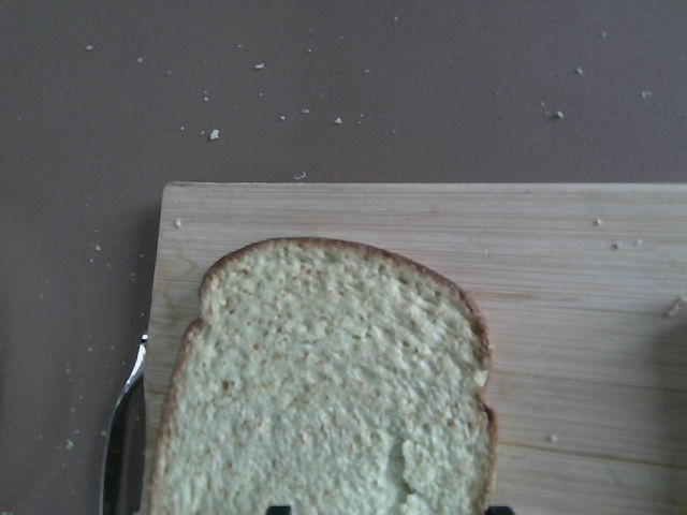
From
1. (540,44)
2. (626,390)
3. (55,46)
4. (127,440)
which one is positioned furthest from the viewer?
(55,46)

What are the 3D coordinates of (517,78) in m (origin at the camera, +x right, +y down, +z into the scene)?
(0.067, -0.068, 0.191)

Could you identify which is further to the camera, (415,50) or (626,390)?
(415,50)

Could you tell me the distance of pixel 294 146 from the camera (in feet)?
0.701

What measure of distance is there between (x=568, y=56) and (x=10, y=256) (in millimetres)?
271

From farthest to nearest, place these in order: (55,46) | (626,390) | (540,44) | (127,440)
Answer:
(55,46) > (127,440) > (540,44) > (626,390)

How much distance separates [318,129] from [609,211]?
0.382ft

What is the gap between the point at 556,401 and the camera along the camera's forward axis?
159 millimetres

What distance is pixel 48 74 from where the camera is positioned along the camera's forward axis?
10.04 inches

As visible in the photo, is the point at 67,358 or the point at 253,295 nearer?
the point at 253,295

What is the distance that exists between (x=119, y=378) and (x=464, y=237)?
164 millimetres

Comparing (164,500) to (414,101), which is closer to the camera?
(164,500)

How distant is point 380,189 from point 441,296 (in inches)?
1.97

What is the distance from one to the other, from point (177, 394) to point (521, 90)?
171 millimetres

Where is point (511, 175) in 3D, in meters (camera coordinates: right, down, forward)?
(0.063, -0.030, 0.187)

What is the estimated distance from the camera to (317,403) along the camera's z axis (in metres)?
0.163

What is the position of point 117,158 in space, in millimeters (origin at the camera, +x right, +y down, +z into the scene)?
(-109, -47, 238)

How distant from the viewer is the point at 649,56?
179 mm

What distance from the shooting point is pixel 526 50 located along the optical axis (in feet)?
0.629

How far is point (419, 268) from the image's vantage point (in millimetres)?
159

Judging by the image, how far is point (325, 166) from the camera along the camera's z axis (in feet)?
0.684

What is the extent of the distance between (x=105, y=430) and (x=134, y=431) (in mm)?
15

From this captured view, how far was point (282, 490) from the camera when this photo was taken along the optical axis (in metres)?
0.162
